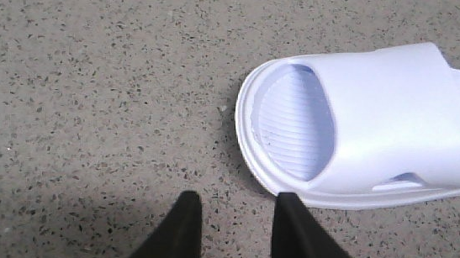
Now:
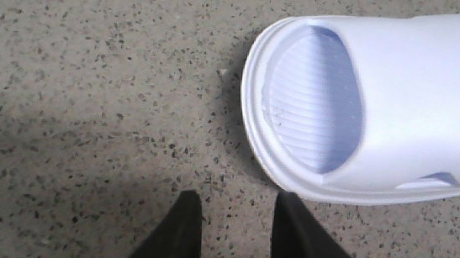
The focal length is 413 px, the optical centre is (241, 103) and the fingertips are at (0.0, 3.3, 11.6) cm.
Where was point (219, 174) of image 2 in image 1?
[224, 190]
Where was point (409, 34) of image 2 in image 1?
[370, 63]
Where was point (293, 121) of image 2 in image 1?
[280, 141]
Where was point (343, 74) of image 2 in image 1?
[323, 102]
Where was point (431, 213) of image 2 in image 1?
[415, 216]
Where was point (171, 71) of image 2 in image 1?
[180, 110]
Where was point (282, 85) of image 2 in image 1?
[269, 113]
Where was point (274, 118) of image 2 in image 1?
[264, 139]
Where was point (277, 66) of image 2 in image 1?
[264, 98]
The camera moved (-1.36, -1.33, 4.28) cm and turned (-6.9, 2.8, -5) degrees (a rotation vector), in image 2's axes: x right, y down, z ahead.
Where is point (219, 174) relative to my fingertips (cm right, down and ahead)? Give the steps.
Same point in image 1: (224, 190)
Lens distortion: small
Corrected for the turn = (224, 190) rotated by (6.9, -2.8, 5) degrees = (199, 137)
Shift in y = 137 − 174 = -37 px
Pixels from centre = 137 − 103 = 34 px
Depth = (focal length × move down − pixels from centre × move ahead) / shift = (413 × (-1.33) − 34 × 4.28) / (-37) = (-549.29 − 145.52) / (-37) = -694.81 / (-37) = 18.8 cm
Right of the camera = (x − centre x) × depth / focal length = (219 − 241) × 18.8 / 413 = -1.0 cm
Down from the camera = (y − centre y) × depth / focal length = (174 − 103) × 18.8 / 413 = 3.2 cm
From the fingertips = (right, down, depth) − fingertips = (-1.0, 3.2, 18.8) − (0.0, 3.3, 11.6) = (-1.0, -0.1, 7.2) cm
Between the fingers? no
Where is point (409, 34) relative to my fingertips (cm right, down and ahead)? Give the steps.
Same point in image 1: (370, 63)
Lens distortion: small
Corrected for the turn = (370, 63) rotated by (6.9, -2.8, 5) degrees = (355, 24)
Shift in x = 355 − 409 = -54 px
Pixels from centre = 355 − 241 = 114 px
Depth = (focal length × move right − pixels from centre × move ahead) / shift = (413 × (-1.36) − 114 × 4.28) / (-54) = (-561.68 − 487.92) / (-54) = -1049.6 / (-54) = 19.4 cm
Right of the camera = (x − centre x) × depth / focal length = (409 − 241) × 19.4 / 413 = 7.9 cm
Down from the camera = (y − centre y) × depth / focal length = (34 − 103) × 19.4 / 413 = -3.2 cm
From the fingertips = (right, down, depth) − fingertips = (7.9, -3.2, 19.4) − (0.0, 3.3, 11.6) = (7.9, -6.5, 7.8) cm
Between the fingers? no
